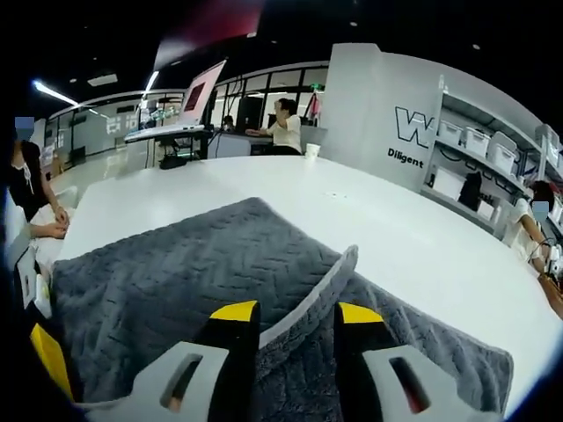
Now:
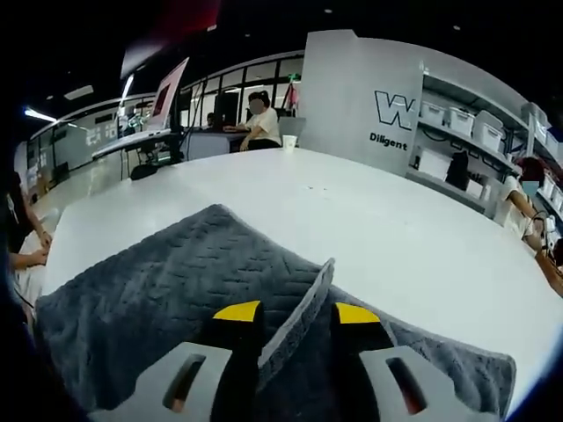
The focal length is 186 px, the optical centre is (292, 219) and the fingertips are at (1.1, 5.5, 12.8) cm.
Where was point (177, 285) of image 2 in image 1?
[222, 259]
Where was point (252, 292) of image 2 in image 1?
[291, 270]
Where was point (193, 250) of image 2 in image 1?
[236, 232]
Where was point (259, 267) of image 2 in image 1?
[297, 251]
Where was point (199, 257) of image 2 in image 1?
[241, 238]
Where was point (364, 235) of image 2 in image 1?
[380, 239]
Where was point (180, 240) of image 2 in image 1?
[222, 224]
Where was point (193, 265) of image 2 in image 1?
[237, 244]
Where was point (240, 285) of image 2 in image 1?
[280, 264]
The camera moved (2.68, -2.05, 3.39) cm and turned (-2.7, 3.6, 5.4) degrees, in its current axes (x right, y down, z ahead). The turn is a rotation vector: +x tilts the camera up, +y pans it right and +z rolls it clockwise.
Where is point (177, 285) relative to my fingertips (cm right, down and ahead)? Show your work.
Same point in image 1: (222, 259)
Lens distortion: too large to triangulate
Depth ≈ 13.8 cm
Right of the camera ≈ -10.4 cm
Down from the camera ≈ 5.9 cm
Offset = (right, down, depth) − fingertips = (-10.4, 5.9, 13.8) − (1.1, 5.5, 12.8) = (-11.5, 0.4, 1.0) cm
Between the fingers? no
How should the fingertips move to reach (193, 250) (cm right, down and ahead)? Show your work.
Same point in image 1: (236, 232)
Lens distortion: too large to triangulate
Depth ≈ 18.1 cm
Right of the camera ≈ -10.7 cm
Down from the camera ≈ 3.3 cm
Offset = (right, down, depth) − fingertips = (-10.7, 3.3, 18.1) − (1.1, 5.5, 12.8) = (-11.8, -2.2, 5.3) cm
Between the fingers? no
